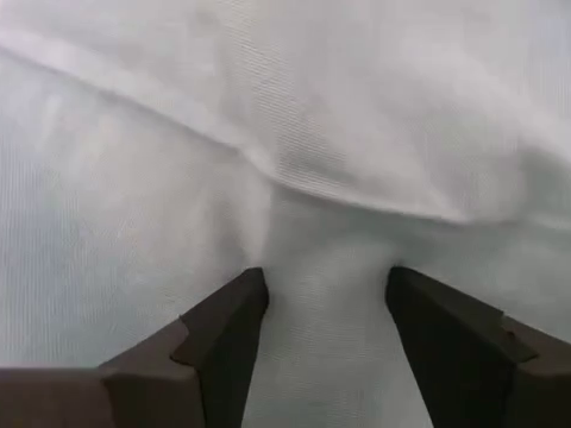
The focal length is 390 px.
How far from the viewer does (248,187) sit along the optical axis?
104 millimetres

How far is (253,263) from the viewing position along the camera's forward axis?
0.338 ft

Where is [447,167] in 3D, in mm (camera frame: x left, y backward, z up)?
(-44, -102, 13)

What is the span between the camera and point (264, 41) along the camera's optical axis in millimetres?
105

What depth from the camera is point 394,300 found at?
0.333 ft

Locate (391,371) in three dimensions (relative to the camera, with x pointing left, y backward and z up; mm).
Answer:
(-28, -99, -41)

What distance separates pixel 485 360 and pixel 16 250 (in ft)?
0.365

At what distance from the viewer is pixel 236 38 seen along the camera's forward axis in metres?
0.105

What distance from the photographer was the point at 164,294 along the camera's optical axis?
0.335ft

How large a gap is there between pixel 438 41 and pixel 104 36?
0.092m

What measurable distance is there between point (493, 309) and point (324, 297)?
4.1 centimetres

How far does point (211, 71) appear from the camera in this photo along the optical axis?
0.346 feet

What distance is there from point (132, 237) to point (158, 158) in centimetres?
2.2

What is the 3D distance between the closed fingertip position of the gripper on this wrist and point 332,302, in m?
0.008

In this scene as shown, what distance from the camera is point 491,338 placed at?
0.208ft

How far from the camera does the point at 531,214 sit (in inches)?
3.98

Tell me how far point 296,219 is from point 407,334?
1.56 inches

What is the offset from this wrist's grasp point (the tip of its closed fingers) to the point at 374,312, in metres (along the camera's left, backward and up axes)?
(-0.012, 0.007, -0.006)

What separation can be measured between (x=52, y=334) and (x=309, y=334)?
6.7 centimetres

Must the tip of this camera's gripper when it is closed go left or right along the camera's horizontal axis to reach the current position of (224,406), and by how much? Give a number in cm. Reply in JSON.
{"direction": "left", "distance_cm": 2.3}

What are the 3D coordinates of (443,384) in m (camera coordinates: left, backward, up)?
(-0.032, -0.076, -0.034)

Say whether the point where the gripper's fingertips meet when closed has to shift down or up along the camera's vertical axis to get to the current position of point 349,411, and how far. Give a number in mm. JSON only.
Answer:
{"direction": "down", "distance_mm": 31}
